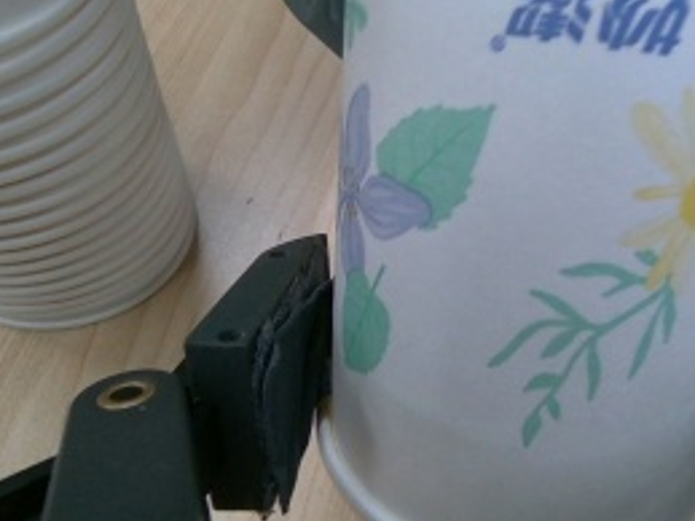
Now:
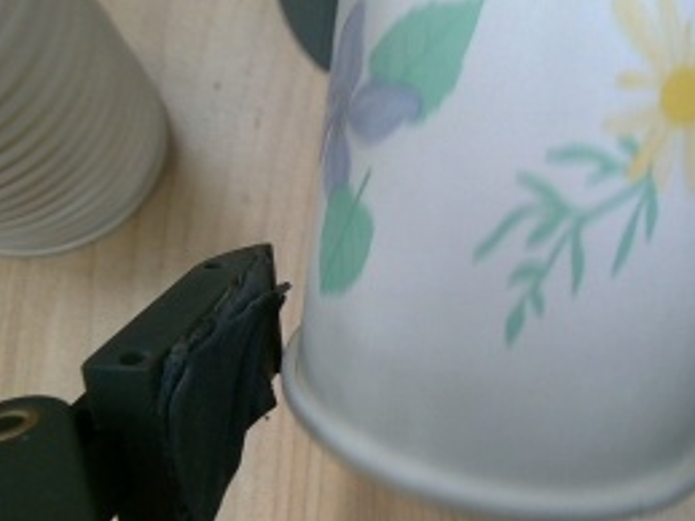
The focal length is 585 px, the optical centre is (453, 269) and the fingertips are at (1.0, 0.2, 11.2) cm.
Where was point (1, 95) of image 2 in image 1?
[56, 142]
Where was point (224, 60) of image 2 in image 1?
[260, 180]
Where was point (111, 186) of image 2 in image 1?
[129, 266]
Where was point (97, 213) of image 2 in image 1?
[109, 292]
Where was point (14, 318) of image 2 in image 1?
out of view
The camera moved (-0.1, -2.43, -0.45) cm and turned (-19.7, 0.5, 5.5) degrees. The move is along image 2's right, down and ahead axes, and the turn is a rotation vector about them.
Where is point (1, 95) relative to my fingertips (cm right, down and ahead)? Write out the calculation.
Match in image 1: (56, 142)
Lens distortion: small
Corrected for the turn = (56, 142) rotated by (19.7, -0.5, -5.5) degrees = (-29, -49)
Disparity in y = -49 - 95 = -144 px
Pixels from centre = -49 - 269 = -318 px
Depth = (focal length * move down - pixels from centre * move ahead) / disparity = (585 * (-2.43) - (-318) * (-0.45)) / (-144) = (-1421.55 - 143.1) / (-144) = -1564.65 / (-144) = 10.9 cm
Right of the camera ≈ -8.6 cm
Down from the camera ≈ -3.2 cm
From the fingertips = (right, down, depth) - fingertips = (-8.6, -3.2, 10.9) - (1.0, 0.2, 11.2) = (-9.6, -3.4, -0.3) cm
Between the fingers? no
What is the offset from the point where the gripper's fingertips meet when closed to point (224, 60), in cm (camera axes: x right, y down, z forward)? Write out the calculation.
Match in image 1: (260, 180)
Lens distortion: small
Corrected for the turn = (260, 180) rotated by (19.7, -0.5, -5.5) degrees = (212, -24)
Disparity in y = -24 - 60 = -84 px
Pixels from centre = -24 - 269 = -293 px
Depth = (focal length * move down - pixels from centre * move ahead) / disparity = (585 * (-2.43) - (-293) * (-0.45)) / (-84) = (-1421.55 - 131.85) / (-84) = -1553.4 / (-84) = 18.5 cm
Right of the camera = (x - centre x) * depth / focal length = (224 - 453) * 18.5 / 585 = -7.2 cm
Down from the camera = (y - centre y) * depth / focal length = (60 - 269) * 18.5 / 585 = -6.6 cm
From the fingertips = (right, down, depth) - fingertips = (-7.2, -6.6, 18.5) - (1.0, 0.2, 11.2) = (-8.2, -6.8, 7.3) cm
Between the fingers? no
